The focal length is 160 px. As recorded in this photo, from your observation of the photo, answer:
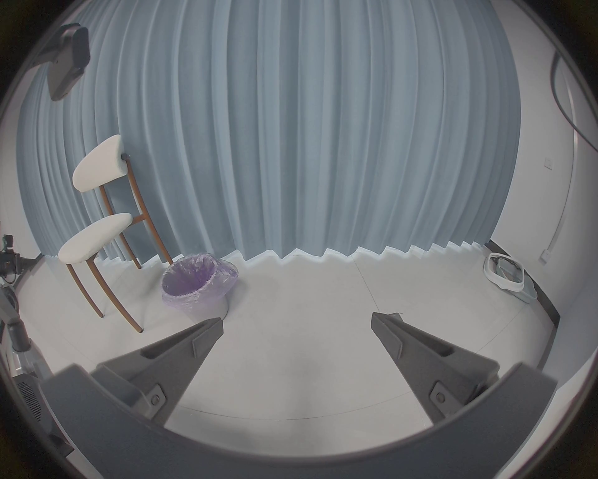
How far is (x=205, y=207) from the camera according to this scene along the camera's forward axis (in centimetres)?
71.6

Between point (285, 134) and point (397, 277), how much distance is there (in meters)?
0.863

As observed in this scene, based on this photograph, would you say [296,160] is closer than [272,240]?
Yes

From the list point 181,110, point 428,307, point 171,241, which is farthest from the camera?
point 171,241

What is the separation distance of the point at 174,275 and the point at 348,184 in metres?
0.831

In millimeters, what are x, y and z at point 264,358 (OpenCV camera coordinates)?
(-119, 419, 486)

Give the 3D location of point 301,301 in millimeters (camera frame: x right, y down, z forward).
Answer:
(17, 273, 694)

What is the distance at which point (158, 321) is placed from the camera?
0.577 metres

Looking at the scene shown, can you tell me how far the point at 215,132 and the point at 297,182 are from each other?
0.444m

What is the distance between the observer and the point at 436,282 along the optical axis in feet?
2.274

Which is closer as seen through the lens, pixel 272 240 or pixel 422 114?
pixel 422 114

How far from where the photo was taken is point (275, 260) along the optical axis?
93.4 cm

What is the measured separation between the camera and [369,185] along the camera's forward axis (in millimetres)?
705

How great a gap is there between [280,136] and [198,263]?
0.596 metres

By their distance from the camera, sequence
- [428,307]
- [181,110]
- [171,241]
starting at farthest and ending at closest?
1. [171,241]
2. [428,307]
3. [181,110]

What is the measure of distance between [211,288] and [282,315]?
0.315 metres

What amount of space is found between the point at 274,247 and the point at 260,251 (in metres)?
0.084

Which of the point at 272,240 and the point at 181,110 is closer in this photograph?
the point at 181,110

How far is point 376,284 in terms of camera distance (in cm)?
73.7

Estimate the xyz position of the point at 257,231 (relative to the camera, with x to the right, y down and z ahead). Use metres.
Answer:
(-0.223, -0.048, 0.873)

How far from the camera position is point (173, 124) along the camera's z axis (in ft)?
1.701

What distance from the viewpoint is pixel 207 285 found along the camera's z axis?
458 millimetres

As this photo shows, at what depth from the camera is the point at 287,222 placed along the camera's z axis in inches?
31.96
